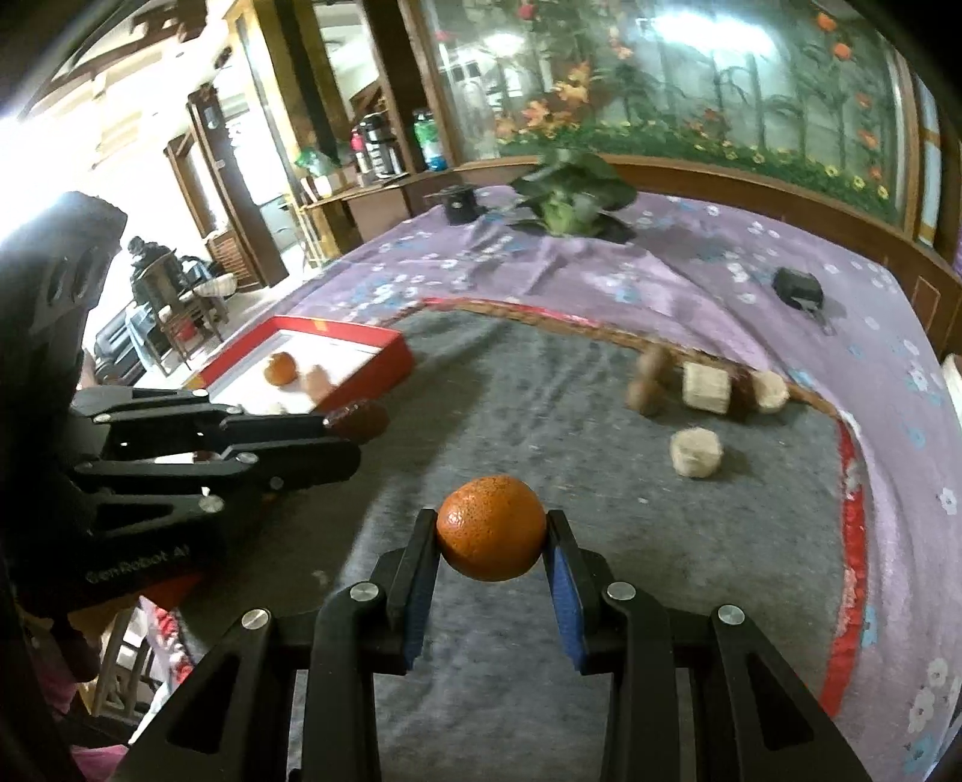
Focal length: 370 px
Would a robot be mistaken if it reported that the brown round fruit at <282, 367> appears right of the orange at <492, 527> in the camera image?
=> yes
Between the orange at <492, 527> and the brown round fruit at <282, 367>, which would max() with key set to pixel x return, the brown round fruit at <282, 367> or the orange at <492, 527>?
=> the orange
